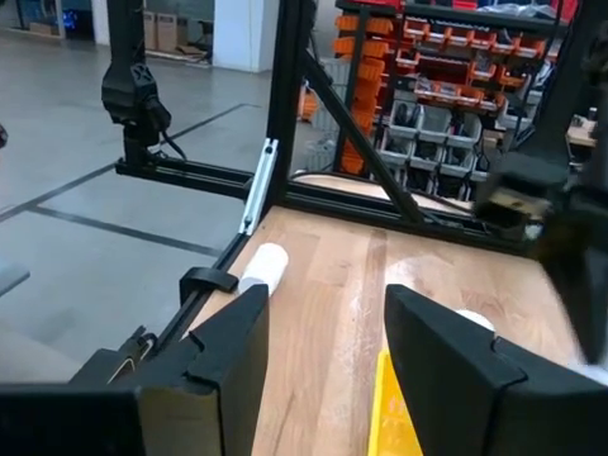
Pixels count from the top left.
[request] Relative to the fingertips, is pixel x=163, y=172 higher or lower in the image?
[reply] higher
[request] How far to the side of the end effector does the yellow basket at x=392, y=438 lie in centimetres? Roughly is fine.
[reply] right 7
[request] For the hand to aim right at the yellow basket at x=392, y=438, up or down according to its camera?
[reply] down
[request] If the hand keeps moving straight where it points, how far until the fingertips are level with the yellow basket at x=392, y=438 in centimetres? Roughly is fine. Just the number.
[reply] 14
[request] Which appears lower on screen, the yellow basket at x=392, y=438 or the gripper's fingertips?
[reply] the yellow basket at x=392, y=438
